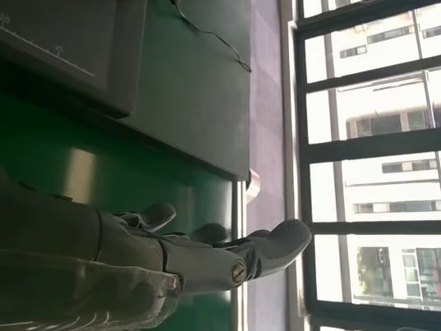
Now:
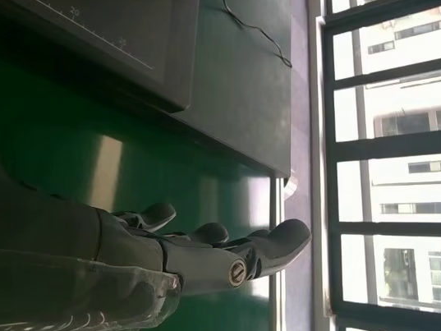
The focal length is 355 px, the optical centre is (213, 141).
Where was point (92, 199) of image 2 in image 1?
hidden
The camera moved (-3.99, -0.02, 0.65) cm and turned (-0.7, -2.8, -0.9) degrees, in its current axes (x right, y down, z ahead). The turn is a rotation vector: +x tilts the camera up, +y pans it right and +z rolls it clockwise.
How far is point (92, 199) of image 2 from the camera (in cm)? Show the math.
In image 1: hidden, so can't triangulate
Estimated depth ≈ 35.4 cm
